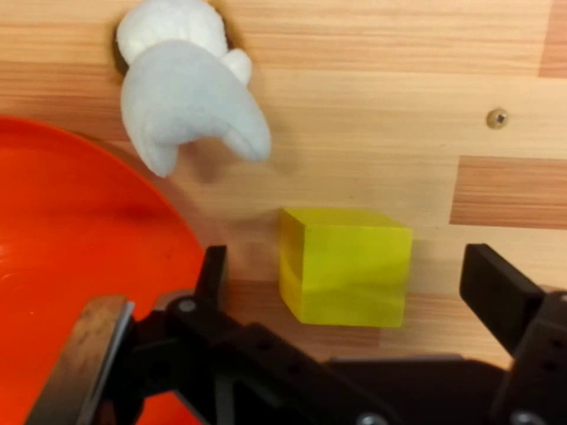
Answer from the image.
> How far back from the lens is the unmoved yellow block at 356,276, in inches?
6.3 in
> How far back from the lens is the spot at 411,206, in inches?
7.5 in
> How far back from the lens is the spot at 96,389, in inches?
3.3 in
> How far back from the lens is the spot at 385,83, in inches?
7.0 in
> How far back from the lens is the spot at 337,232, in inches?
6.2 in
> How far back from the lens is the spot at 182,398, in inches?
4.4 in
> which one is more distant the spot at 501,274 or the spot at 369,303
the spot at 369,303
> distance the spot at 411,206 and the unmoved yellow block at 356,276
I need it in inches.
1.9 in
